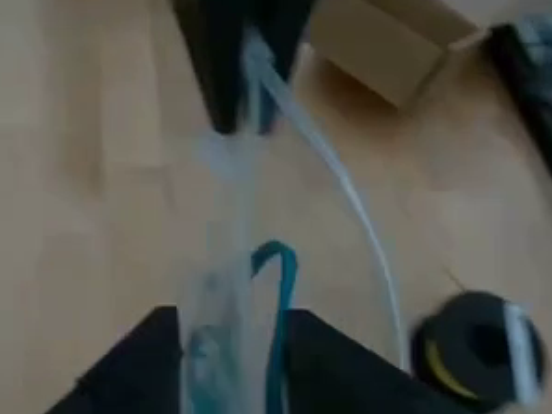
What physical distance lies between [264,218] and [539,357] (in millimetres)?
183

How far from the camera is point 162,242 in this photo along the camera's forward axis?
389mm

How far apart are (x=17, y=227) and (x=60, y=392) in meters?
0.113

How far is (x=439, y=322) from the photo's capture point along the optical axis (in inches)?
14.63

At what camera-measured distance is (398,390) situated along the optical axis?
7.4 centimetres

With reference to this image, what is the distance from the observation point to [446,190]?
0.477m

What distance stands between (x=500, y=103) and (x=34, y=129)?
38.2cm

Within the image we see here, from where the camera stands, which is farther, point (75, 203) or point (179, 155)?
point (179, 155)

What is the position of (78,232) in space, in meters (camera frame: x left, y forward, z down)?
(0.127, 0.376, 0.017)

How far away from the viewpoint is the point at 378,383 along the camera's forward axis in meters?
0.076

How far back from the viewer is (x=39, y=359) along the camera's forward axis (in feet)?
1.067

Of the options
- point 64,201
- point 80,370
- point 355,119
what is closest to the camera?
point 80,370

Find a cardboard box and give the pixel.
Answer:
(406, 6)

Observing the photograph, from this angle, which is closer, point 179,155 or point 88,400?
point 88,400

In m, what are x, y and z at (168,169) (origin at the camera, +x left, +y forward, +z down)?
(0.077, 0.422, -0.026)

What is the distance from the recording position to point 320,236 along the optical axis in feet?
1.391

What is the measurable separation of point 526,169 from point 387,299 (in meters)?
0.180

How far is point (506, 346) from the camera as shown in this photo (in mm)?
376
